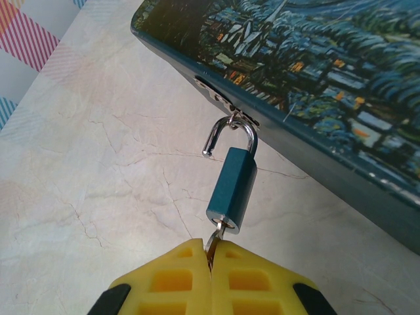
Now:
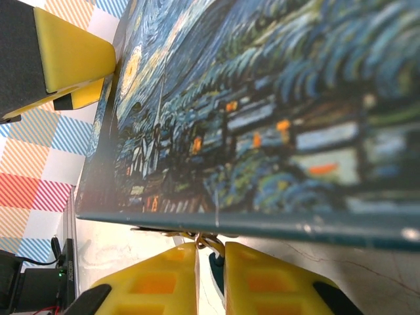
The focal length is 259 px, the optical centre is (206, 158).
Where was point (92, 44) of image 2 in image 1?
out of view
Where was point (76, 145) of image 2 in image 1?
out of view
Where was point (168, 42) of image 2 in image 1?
out of view
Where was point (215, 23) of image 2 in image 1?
out of view
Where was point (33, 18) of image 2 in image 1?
out of view
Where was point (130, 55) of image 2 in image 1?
out of view
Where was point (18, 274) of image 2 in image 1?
out of view
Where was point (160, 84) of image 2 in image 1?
out of view
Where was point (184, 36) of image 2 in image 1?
out of view
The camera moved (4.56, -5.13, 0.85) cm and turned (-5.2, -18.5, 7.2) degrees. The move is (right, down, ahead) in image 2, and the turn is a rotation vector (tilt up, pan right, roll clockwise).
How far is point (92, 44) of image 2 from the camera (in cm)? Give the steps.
Same point in image 1: out of view, so can't triangulate
Depth by eye ≈ 12.4 cm
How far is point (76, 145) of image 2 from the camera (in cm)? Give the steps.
Same point in image 1: out of view, so can't triangulate
Depth by eye ≈ 65.9 cm
